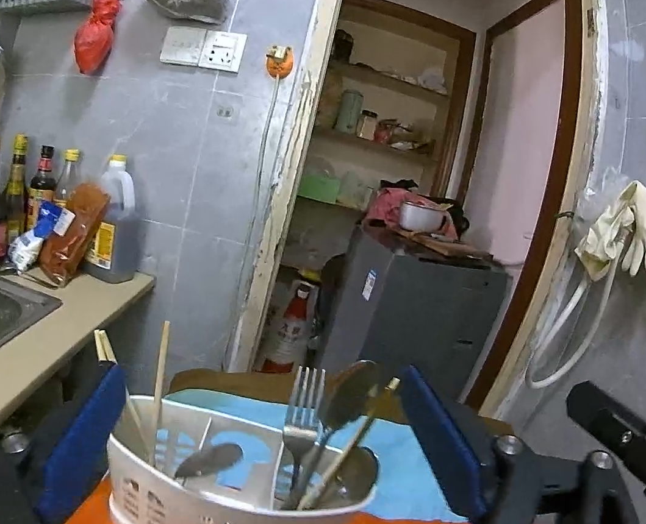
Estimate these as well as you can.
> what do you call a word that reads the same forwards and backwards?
It's called a palindrome, like "level".
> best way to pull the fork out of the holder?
Grip it by the exposed upper part and lift straight up slowly so the nearby spoons don't snag.
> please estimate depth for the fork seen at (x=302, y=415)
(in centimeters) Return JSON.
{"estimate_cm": 25.1}
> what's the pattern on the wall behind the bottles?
grey tiles with faint marbling
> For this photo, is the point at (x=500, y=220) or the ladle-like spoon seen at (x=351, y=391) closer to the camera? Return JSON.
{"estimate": "ladle-like spoon seen at (x=351, y=391)"}
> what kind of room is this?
It looks like a home kitchen with a sink, a counter and a doorway to a shelved area.
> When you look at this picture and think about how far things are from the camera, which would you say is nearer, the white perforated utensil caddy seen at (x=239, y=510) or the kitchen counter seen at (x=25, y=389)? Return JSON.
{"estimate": "white perforated utensil caddy"}
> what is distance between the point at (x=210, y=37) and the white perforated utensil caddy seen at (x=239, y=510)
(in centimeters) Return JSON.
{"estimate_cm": 76.8}
